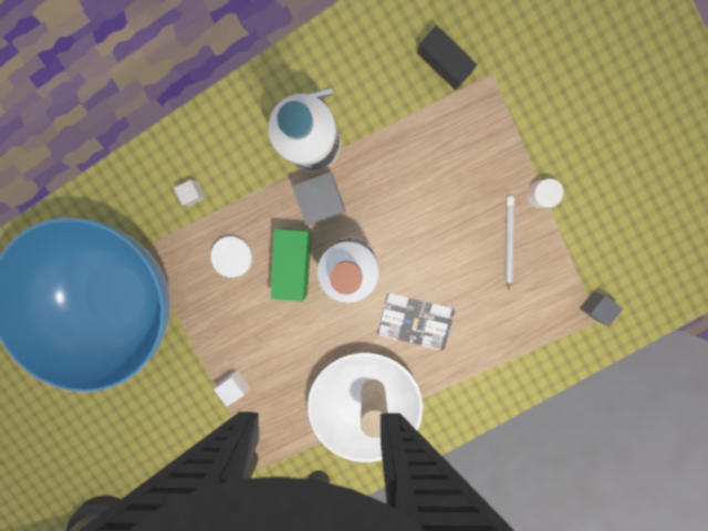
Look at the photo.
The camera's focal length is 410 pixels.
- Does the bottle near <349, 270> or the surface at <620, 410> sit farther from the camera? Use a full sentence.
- Of the bottle near <349, 270> and the surface at <620, 410>, the one with the larger depth is the surface at <620, 410>.
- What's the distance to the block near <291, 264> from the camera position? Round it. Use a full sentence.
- The range from the camera to the block near <291, 264> is 45 centimetres.
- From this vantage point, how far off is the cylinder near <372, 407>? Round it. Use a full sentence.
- Measured from the camera, the cylinder near <372, 407> is 43 centimetres away.
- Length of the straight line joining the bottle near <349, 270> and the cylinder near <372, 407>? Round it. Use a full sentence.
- The actual distance between the bottle near <349, 270> and the cylinder near <372, 407> is close to 16 centimetres.
